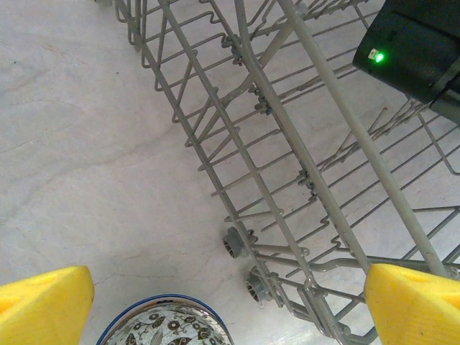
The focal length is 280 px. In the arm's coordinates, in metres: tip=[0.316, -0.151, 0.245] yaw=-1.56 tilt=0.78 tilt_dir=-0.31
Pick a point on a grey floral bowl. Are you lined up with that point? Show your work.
Grey floral bowl: at (165, 319)
Going straight down, the gripper lands at: (164, 262)
Gap right in the image ~ 0.000 m
Gap up in the image ~ -0.050 m
Image right, in the arm's axes = (cos(yaw), sin(yaw)) = (cos(-1.56), sin(-1.56)) = (0.011, -1.000)
Image up, in the arm's axes = (-sin(yaw), cos(yaw)) = (1.000, 0.011)
Move = gap right * image right + gap up * image up = 0.000 * (0.011, -1.000) + (-0.050) * (1.000, 0.011) = (-0.050, -0.001) m
Goal = tip + move = (0.316, -0.151) + (-0.050, -0.001) = (0.266, -0.152) m
Length of the move = sqrt((-0.050)**2 + (-0.001)**2) = 0.050 m
Lined up (within 0.02 m)? 0.050 >= 0.02, so no
